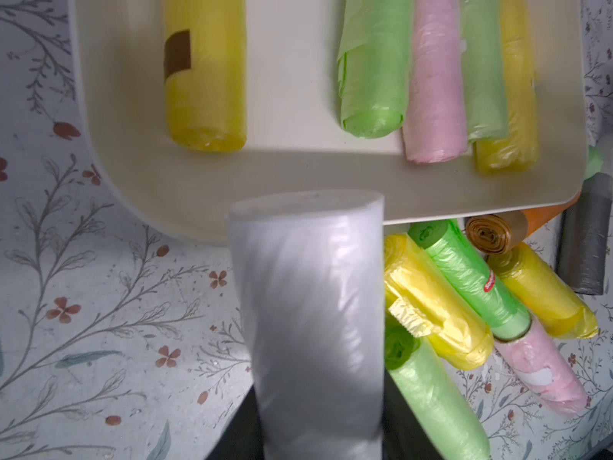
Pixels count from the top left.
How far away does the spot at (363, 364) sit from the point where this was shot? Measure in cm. 6.5 cm
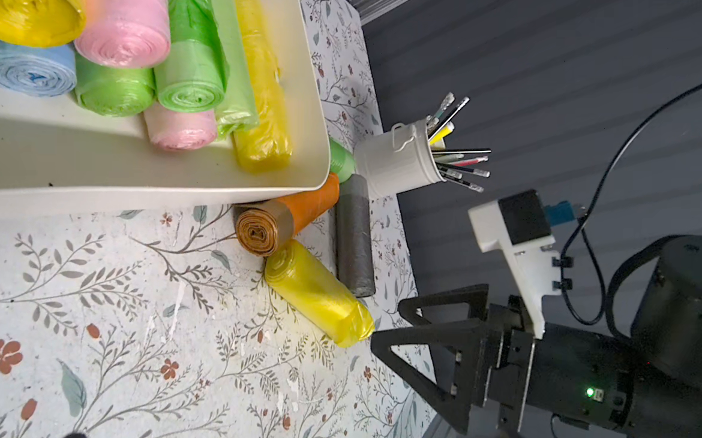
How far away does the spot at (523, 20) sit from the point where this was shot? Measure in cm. 72.0 cm
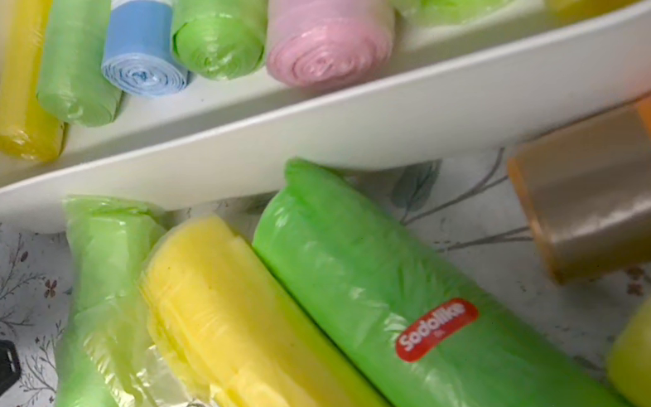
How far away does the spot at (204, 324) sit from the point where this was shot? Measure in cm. 21.3 cm
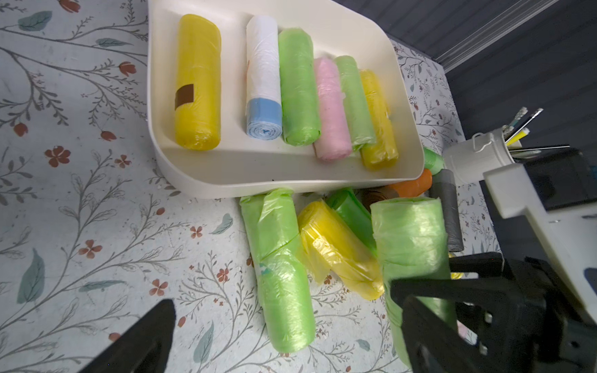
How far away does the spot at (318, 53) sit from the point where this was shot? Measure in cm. 39.4 cm
